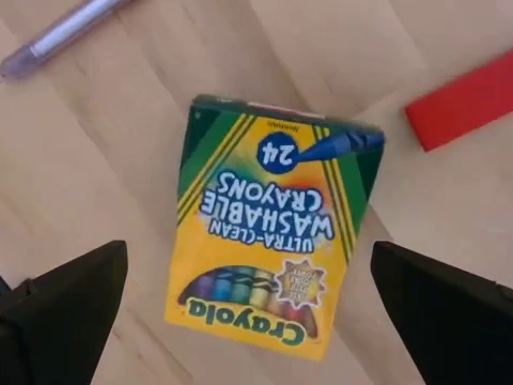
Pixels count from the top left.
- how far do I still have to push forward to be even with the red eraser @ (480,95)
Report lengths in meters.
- about 0.03 meters
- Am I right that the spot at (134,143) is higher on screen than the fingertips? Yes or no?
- yes
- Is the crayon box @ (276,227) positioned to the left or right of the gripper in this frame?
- right
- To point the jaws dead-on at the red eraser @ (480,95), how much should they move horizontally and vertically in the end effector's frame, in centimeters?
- right: 9 centimeters, then up: 5 centimeters
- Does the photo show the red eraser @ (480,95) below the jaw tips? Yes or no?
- no
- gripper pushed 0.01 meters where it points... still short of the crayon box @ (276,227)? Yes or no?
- yes
